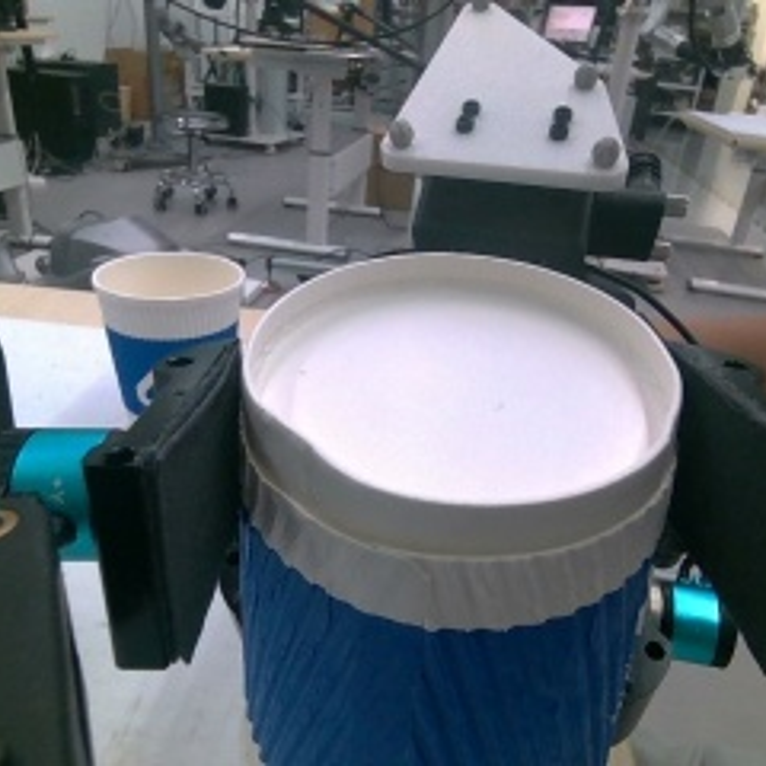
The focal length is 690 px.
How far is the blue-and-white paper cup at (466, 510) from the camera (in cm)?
8.5
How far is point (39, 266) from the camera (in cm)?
216.8
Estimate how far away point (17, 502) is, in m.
0.070
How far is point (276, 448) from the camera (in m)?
0.084
